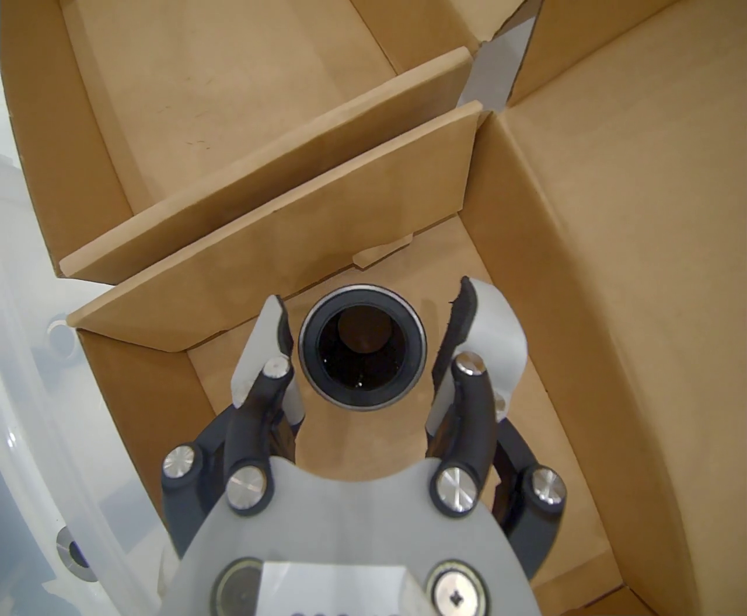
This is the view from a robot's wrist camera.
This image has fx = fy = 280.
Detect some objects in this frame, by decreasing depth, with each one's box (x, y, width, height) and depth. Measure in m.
brown cardboard box: [0, 0, 521, 284]; 0.185 m
brown cardboard box: [70, 0, 677, 615]; 0.093 m

